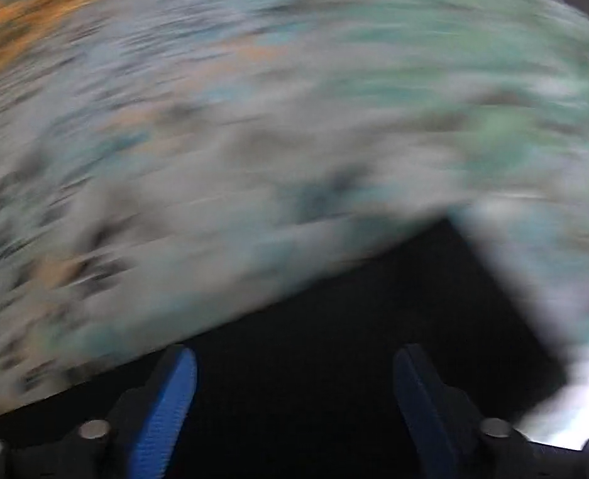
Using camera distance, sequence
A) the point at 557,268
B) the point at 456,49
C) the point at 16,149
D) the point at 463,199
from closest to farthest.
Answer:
the point at 557,268 < the point at 463,199 < the point at 456,49 < the point at 16,149

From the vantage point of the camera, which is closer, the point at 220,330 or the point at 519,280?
the point at 519,280

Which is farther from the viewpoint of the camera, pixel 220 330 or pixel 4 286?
pixel 4 286

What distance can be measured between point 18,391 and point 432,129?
16.90 inches

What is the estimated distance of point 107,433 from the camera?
0.221 feet

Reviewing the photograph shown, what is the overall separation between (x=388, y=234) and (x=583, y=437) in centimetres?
18.7

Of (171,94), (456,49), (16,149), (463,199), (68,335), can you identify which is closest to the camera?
(463,199)

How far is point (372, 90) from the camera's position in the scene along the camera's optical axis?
1.063 ft

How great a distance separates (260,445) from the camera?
0.203m

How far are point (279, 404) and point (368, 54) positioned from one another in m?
0.324

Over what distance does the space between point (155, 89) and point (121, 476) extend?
1.475ft

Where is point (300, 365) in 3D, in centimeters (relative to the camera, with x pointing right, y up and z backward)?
(0.3, -7.5, -22.2)

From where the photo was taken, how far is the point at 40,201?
15.54 inches

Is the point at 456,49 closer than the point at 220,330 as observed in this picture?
No

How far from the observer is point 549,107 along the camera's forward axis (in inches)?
10.37

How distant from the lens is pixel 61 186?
39.3 centimetres

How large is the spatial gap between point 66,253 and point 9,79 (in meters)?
0.703

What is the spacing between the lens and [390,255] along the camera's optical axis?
0.243 metres

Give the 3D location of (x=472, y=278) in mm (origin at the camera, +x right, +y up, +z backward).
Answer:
(107, -23, -216)

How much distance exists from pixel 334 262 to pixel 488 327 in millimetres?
108

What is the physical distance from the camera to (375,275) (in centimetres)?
23.9

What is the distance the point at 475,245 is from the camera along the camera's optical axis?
0.228 meters

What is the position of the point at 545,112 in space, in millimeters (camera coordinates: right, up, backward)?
(210, 108, -262)
